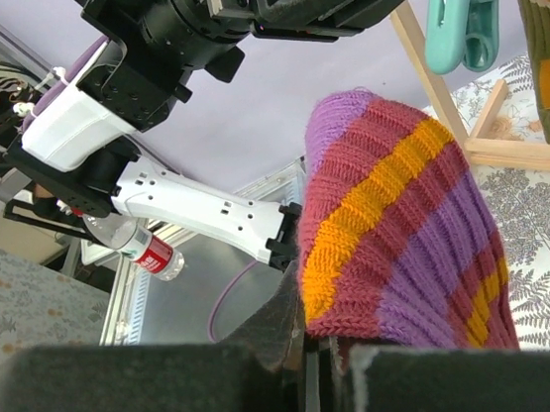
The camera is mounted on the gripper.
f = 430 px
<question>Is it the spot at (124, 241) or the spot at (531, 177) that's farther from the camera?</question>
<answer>the spot at (124, 241)</answer>
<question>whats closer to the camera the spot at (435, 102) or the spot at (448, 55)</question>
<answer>the spot at (448, 55)</answer>
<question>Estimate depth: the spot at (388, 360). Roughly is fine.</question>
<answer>around 32 mm</answer>
